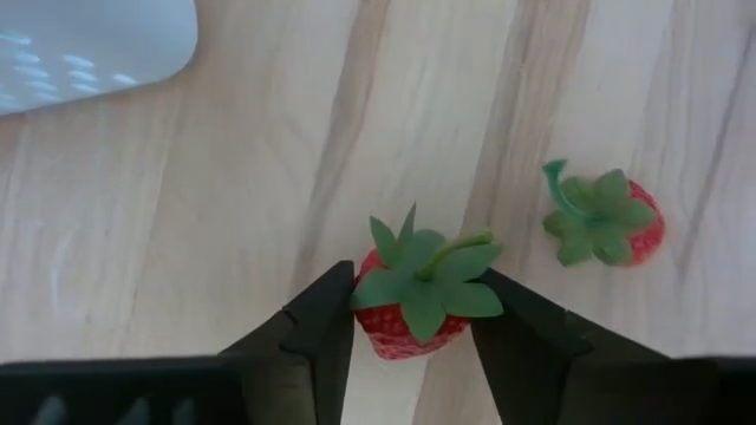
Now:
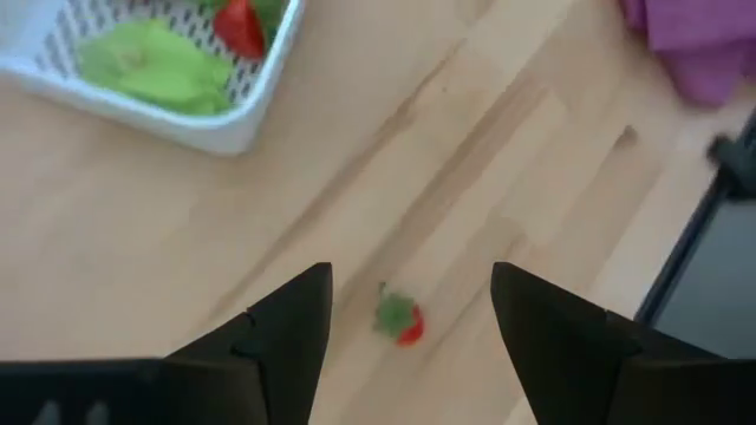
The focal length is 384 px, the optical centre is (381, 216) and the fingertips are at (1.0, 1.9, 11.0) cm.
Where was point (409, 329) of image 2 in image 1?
[644, 230]
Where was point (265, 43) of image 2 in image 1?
out of view
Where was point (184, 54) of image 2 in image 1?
out of view
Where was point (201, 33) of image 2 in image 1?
out of view
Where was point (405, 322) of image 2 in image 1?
[631, 217]
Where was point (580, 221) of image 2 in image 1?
out of view
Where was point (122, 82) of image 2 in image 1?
out of view
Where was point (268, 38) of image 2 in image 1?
out of view
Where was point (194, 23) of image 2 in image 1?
out of view
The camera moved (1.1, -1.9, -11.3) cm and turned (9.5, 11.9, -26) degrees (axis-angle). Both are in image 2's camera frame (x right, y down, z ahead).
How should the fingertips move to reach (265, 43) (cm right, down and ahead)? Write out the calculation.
Same point in image 1: out of view, so can't triangulate
Depth ≈ 21.6 cm
Right of the camera = (x − centre x) × depth ÷ focal length = (265 − 381) × 21.6 ÷ 384 = -6.5 cm
Down from the camera = (y − centre y) × depth ÷ focal length = (43 − 216) × 21.6 ÷ 384 = -9.7 cm
Offset = (right, down, depth) − fingertips = (-6.5, -9.7, 21.6) − (1.0, 1.9, 11.0) = (-7.5, -11.6, 10.6) cm
Would closing now pinch that exact spot? no
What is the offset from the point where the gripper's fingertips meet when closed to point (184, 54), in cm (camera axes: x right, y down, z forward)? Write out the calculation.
Same point in image 1: out of view, so can't triangulate
Depth ≈ 19.4 cm
Right of the camera = (x − centre x) × depth ÷ focal length = (184 − 381) × 19.4 ÷ 384 = -10.0 cm
Down from the camera = (y − centre y) × depth ÷ focal length = (54 − 216) × 19.4 ÷ 384 = -8.2 cm
Offset = (right, down, depth) − fingertips = (-10.0, -8.2, 19.4) − (1.0, 1.9, 11.0) = (-11.0, -10.1, 8.4) cm
Would closing now pinch that exact spot? no
